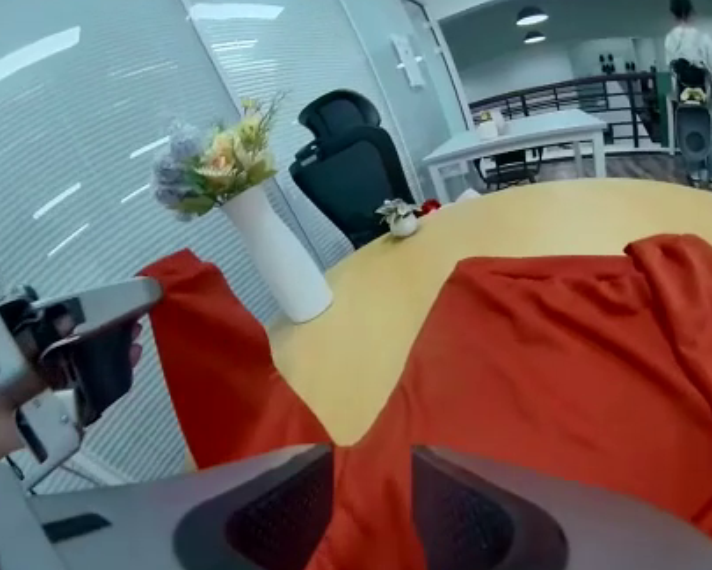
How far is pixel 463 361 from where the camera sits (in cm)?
23.0

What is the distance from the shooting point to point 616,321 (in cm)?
17.8

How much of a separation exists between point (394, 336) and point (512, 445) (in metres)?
0.194

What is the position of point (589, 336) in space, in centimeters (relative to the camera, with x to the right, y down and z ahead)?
(20.8, 4.1, 18.4)

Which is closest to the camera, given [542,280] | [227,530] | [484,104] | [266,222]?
[227,530]

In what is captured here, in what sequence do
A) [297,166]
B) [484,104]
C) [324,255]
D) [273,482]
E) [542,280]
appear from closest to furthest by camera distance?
[273,482]
[542,280]
[297,166]
[324,255]
[484,104]

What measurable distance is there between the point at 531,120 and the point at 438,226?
5.125ft

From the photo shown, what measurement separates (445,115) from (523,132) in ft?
5.078

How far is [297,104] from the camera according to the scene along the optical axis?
1.081 meters

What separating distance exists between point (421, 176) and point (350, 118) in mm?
1230

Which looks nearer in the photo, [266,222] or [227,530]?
[227,530]

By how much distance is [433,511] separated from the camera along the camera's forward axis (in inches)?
3.23

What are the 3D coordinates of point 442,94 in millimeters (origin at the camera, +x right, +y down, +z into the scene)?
(849, -1997, 2404)

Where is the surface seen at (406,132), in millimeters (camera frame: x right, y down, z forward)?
(351, -1106, 1792)

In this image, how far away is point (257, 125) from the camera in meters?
0.343

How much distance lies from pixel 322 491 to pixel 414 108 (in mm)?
2393

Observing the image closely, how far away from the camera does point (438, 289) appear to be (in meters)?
0.373

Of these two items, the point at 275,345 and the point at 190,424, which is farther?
the point at 275,345

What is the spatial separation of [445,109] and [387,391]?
9.962ft

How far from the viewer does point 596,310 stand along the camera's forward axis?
197 millimetres

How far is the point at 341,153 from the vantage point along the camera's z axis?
2.523 feet

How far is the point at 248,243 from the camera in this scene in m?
0.424

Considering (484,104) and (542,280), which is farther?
(484,104)
